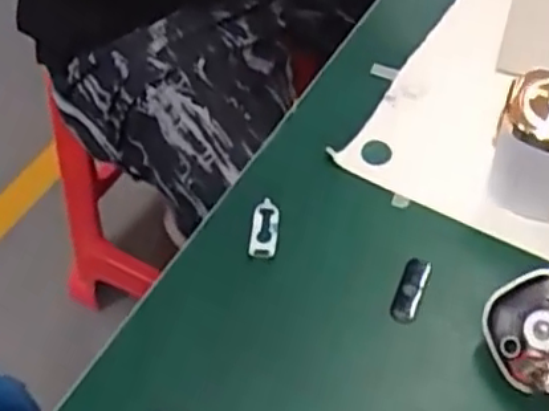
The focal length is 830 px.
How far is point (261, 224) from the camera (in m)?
0.485
